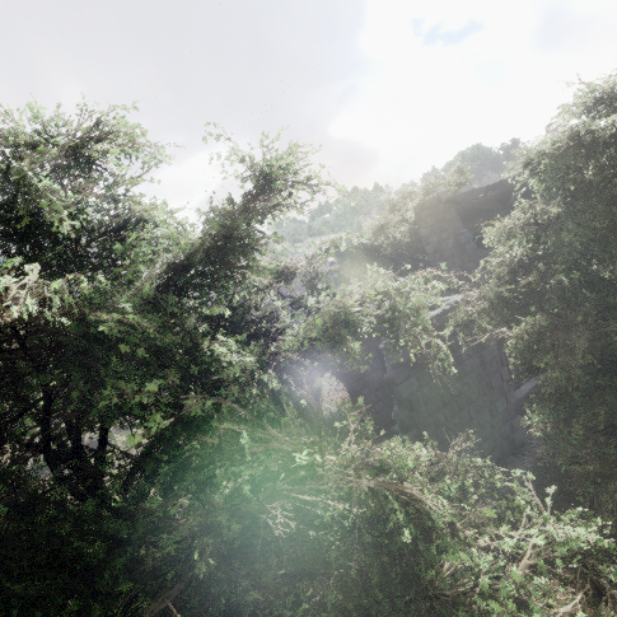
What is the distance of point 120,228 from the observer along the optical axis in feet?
14.8

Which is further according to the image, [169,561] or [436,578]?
[436,578]

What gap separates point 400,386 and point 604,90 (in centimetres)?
713

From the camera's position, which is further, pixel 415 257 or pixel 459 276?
pixel 415 257

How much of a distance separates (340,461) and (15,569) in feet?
7.92

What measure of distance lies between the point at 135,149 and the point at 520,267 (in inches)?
279

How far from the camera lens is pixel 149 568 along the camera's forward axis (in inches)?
104

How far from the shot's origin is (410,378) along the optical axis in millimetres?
10451

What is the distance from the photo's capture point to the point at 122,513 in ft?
12.7

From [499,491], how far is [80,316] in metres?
10.9

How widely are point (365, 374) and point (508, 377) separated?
580 centimetres

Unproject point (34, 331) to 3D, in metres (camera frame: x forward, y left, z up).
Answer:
(3.12, 1.97, -0.18)

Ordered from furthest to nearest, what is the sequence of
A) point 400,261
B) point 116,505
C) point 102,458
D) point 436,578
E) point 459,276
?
point 400,261 → point 459,276 → point 102,458 → point 116,505 → point 436,578

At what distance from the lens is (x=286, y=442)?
2.83 meters

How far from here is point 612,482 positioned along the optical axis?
3974mm

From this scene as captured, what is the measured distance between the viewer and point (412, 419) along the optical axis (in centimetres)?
1036

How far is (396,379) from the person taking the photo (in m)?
10.2

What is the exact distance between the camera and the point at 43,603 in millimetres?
2725

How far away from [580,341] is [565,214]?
2072 mm

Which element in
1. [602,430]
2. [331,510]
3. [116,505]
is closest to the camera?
[331,510]

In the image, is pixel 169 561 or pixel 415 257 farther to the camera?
pixel 415 257

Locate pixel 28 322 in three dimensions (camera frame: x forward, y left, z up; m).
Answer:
(2.99, 1.93, -0.11)

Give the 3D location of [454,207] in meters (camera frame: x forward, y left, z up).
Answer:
(18.06, -6.68, 4.50)
